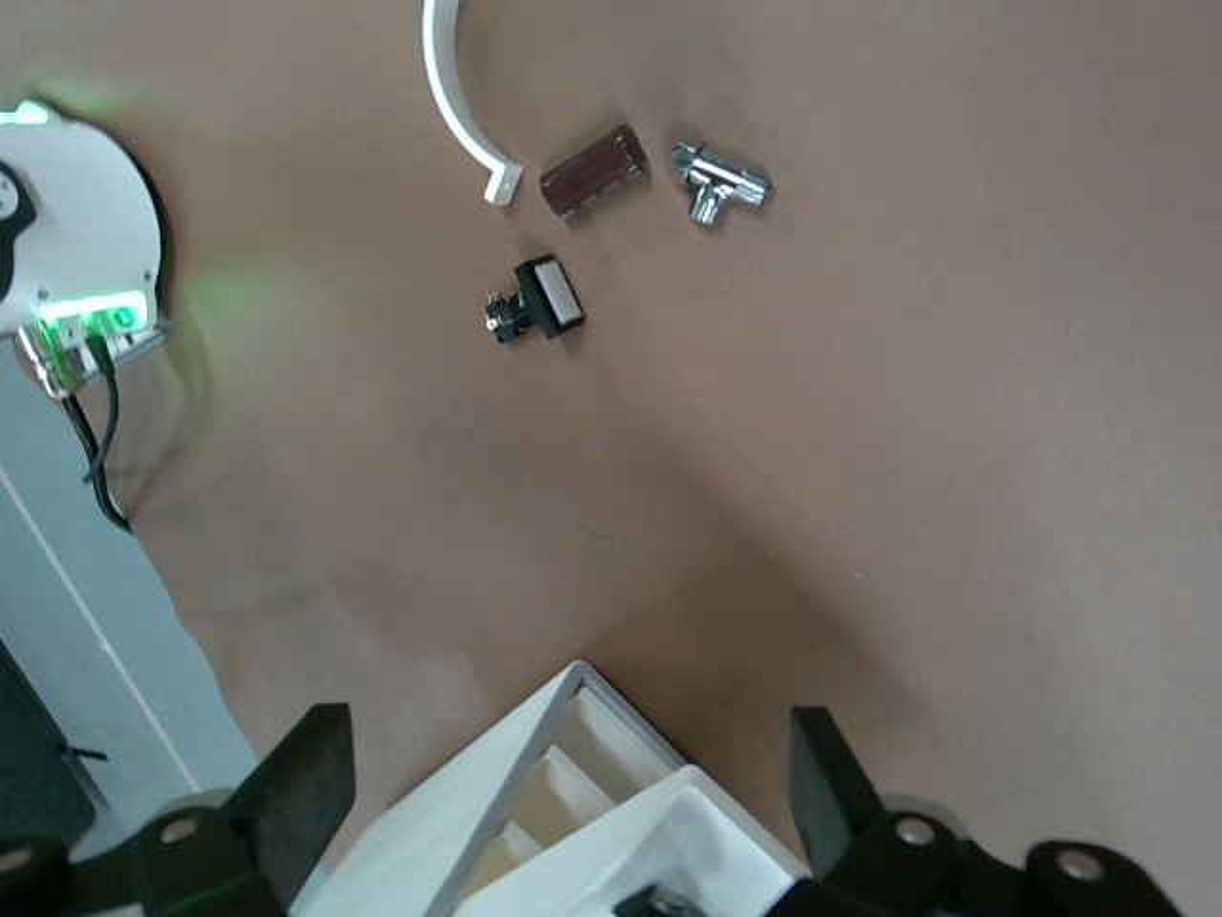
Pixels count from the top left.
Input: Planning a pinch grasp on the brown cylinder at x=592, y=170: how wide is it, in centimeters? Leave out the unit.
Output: 2.6
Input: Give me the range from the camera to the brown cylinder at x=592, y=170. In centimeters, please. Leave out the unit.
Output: 44.0
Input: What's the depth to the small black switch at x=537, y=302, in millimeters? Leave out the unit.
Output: 472
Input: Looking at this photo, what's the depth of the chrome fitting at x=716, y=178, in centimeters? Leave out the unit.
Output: 42.0
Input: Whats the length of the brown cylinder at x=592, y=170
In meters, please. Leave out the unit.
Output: 0.064
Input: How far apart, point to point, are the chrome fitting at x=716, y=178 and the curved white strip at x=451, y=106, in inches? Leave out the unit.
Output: 7.0
